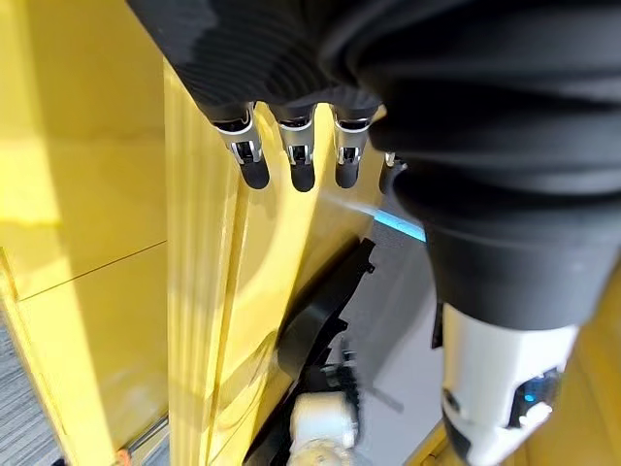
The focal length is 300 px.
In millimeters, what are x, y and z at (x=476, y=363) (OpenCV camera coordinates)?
(34, 24, 64)

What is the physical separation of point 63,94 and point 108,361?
484 millimetres

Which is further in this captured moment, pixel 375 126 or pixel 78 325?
pixel 78 325

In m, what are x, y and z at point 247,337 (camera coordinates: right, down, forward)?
(-0.064, 0.081, 0.282)

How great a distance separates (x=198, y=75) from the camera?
0.272 ft

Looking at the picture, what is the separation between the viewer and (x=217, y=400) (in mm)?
292

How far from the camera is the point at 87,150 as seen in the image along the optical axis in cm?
42.6

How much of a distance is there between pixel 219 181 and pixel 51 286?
44.9cm

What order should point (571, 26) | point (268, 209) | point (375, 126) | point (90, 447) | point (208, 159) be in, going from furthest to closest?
1. point (90, 447)
2. point (268, 209)
3. point (208, 159)
4. point (375, 126)
5. point (571, 26)

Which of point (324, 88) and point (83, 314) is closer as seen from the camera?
point (324, 88)

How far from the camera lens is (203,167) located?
169 mm

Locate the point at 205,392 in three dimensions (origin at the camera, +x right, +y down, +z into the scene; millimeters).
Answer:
(-100, 127, 272)

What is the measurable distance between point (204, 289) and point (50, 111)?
355mm

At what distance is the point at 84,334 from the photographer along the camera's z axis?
1.747 feet

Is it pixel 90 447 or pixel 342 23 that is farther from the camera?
pixel 90 447

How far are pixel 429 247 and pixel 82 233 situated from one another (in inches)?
21.67

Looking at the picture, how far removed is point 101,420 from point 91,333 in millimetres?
248

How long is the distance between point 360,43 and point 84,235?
1.802ft

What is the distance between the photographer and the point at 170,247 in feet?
0.695

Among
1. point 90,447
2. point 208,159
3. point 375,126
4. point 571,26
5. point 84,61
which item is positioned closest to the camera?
point 571,26

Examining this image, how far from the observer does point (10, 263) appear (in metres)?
0.389

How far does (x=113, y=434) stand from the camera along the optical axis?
2.297ft

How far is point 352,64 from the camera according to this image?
0.055 m
